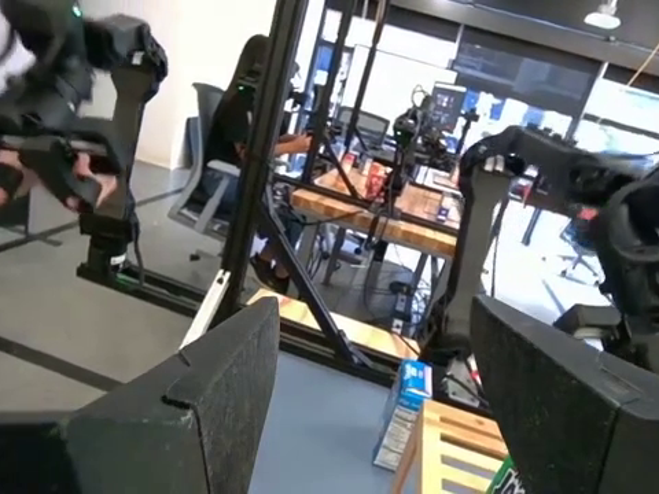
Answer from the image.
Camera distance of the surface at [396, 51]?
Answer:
4454 mm
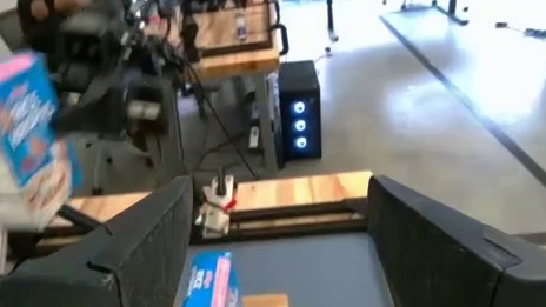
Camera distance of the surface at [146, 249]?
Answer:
66 mm
